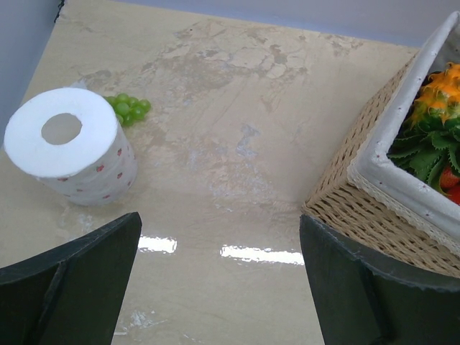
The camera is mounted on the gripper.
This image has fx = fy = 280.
So is the wicker basket seen at (338, 203) left of the fingers, or right of them? Reply in plain English.
=> Right, no doubt.
Left or right: which way must the jaws travel to line up with the bare white paper towel roll seen at (91, 169)? Reply in plain English.
=> Left, no doubt.
Project the fingertip-to-bare white paper towel roll seen at (91, 169) vector onto the approach axis: how long is it? Roughly is fine. Reply in plain English.
=> Around 5 in to go.
